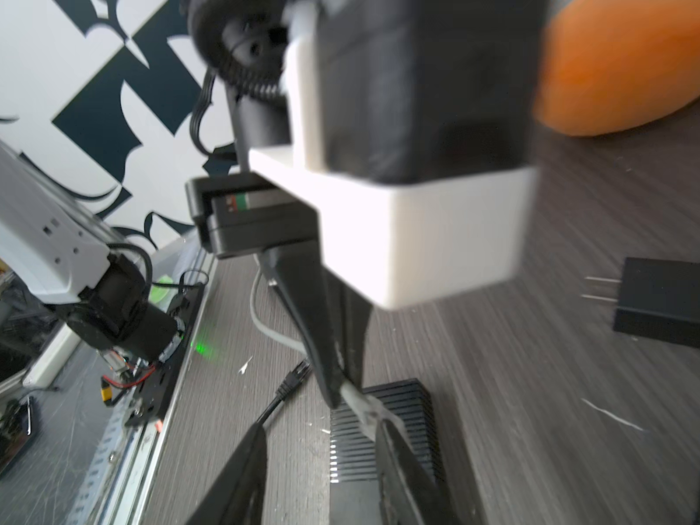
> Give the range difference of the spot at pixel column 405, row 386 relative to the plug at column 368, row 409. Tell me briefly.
Depth difference is 0.075 m.
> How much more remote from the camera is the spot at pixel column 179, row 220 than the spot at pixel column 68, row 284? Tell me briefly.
Around 0.352 m, I think.
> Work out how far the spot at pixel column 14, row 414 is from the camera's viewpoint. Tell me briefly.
0.494 m, roughly.
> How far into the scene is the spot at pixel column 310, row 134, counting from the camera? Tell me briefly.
Looks like 0.060 m.
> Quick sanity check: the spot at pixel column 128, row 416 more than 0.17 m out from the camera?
yes
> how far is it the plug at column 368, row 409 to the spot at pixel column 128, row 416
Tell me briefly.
Roughly 0.378 m in a straight line.
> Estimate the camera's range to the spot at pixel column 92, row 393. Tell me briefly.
That's 0.424 m.
